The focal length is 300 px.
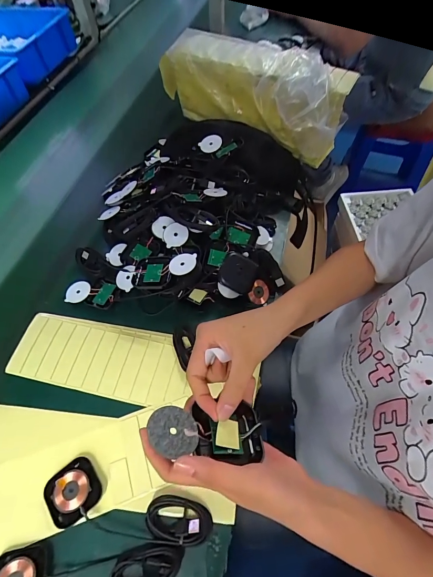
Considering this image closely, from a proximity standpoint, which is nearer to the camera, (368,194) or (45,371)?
(45,371)

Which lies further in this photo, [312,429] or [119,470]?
[312,429]

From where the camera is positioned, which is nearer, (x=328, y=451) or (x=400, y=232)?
(x=400, y=232)

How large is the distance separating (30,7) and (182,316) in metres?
1.31

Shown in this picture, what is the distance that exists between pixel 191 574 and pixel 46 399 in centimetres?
27.8

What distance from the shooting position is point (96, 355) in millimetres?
453

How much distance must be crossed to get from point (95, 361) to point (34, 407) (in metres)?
0.10

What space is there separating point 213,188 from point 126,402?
381 mm

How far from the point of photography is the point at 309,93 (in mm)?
528

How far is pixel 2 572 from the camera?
1.063ft

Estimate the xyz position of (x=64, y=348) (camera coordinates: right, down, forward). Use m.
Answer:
(-0.230, 0.091, 0.461)

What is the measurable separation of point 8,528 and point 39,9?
4.656 ft

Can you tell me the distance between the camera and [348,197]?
1050 millimetres

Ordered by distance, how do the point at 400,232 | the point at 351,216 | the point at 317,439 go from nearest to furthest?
the point at 400,232 < the point at 317,439 < the point at 351,216

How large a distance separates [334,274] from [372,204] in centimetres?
82.6

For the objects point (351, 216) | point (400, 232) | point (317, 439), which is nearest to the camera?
point (400, 232)

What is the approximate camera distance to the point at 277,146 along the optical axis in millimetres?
614

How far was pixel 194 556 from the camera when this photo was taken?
1.121 feet

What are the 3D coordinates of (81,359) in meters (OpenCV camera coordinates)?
(-0.200, 0.105, 0.452)

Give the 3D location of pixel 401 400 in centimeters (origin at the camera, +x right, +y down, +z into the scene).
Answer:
(17.7, 10.7, 29.2)

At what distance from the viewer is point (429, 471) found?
24.0 cm

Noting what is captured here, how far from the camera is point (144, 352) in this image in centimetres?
45.4

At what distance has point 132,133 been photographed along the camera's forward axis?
33.84 inches
